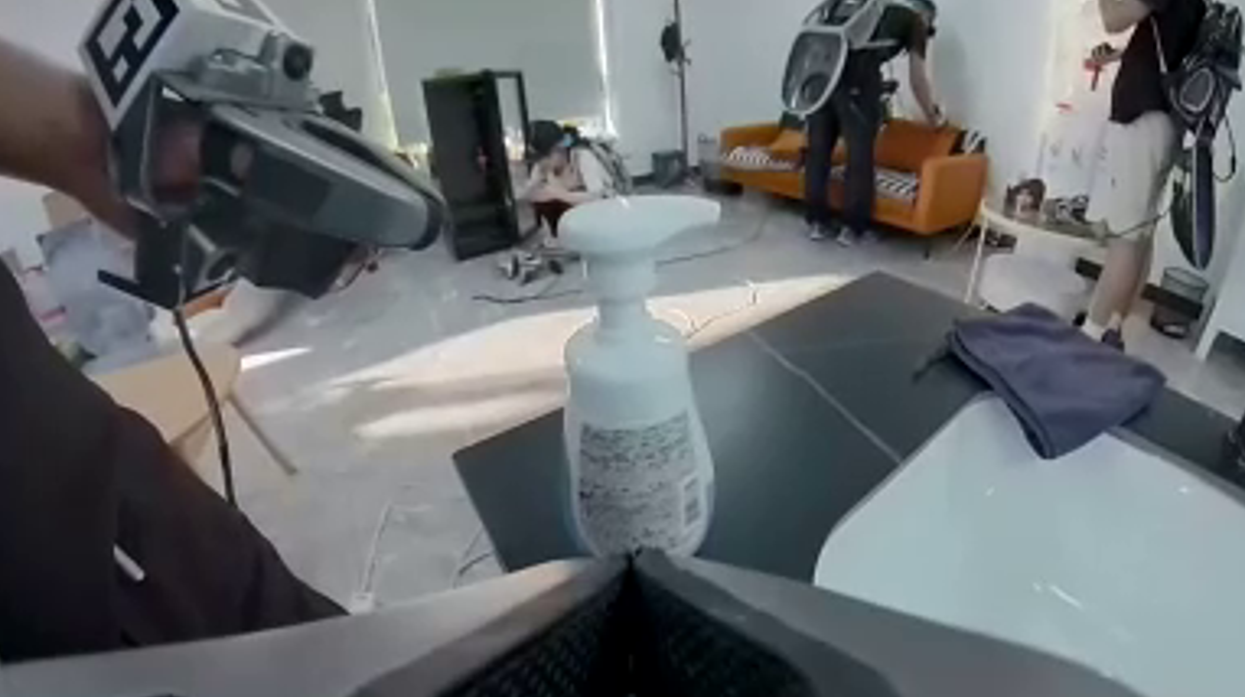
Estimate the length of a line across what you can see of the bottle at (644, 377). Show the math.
Physical size ≈ 4.6 cm
Edges: (565, 377), (692, 377)
Apparent size = 692 - 565 = 127 px
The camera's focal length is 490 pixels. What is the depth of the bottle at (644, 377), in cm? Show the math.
Depth = focal length × physical size / apparent size = 490 × 4.6 / 127 = 17.7 cm
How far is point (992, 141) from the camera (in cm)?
241.9
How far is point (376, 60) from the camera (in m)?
2.851
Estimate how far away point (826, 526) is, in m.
0.242
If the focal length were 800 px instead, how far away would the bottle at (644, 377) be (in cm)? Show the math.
Depth = focal length × physical size / apparent size = 800 × 4.6 / 127 = 29.0 cm
